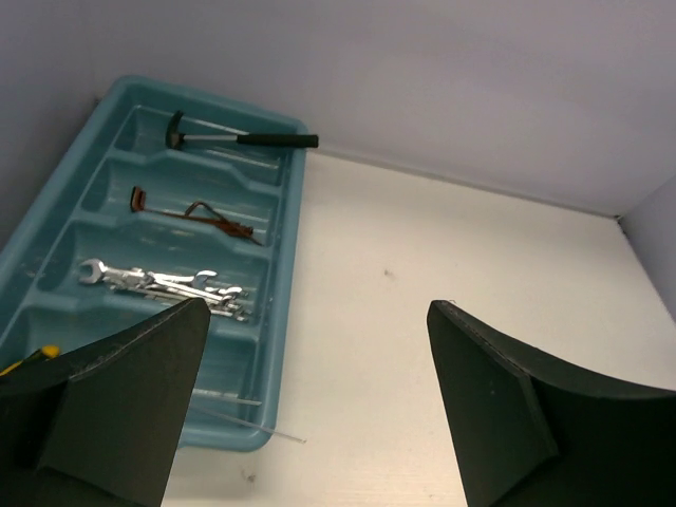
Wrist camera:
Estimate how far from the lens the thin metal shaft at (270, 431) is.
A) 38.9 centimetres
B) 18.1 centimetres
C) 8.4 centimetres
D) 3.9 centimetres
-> A)
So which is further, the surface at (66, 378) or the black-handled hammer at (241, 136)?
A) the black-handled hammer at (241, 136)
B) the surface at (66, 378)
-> A)
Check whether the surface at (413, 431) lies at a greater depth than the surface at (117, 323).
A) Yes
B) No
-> A)
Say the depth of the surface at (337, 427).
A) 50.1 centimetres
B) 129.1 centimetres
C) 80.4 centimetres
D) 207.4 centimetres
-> A)
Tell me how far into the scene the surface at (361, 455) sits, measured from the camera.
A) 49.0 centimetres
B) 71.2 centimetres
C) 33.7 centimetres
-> A)
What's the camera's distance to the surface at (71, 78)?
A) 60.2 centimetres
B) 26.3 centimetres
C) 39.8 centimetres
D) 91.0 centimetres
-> A)
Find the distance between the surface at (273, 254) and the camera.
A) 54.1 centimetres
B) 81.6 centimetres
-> A)
